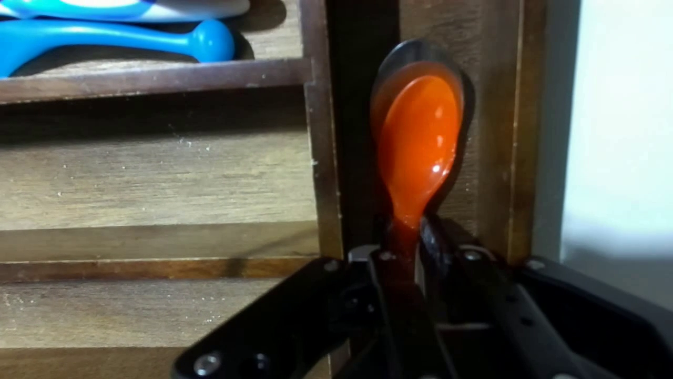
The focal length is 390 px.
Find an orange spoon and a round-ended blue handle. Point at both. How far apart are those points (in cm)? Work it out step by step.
Orange spoon: pixel (424, 117), depth ~ 15.3 cm
Round-ended blue handle: pixel (29, 36), depth ~ 16.3 cm
Offset in the image plane ~ 16.8 cm
Depth offset = 16.3 - 15.3 = 1.0 cm
Distance = sqrt(offset in the image plane**2 + depth offset**2) = sqrt(16.8**2 + 1.0**2) = 16.8 cm
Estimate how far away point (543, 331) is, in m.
0.084
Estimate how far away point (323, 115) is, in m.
0.132
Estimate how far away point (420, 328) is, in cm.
8.6
